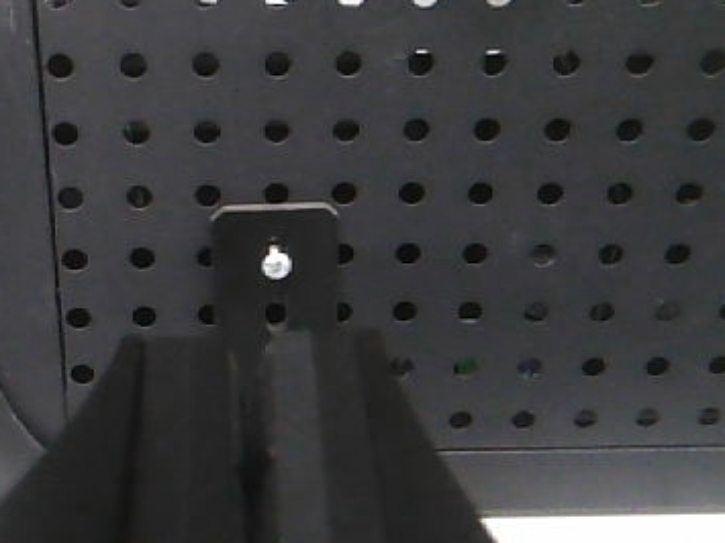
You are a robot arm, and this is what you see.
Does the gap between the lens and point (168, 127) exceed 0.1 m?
Yes.

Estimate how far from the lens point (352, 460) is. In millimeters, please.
Point (352, 460) sits about 89 mm away.

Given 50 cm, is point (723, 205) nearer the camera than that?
Yes.

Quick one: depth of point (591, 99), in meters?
Estimated at 0.227 m.

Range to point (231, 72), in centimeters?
21.5 cm.

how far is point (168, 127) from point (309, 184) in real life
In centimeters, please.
Just about 3.5 cm.

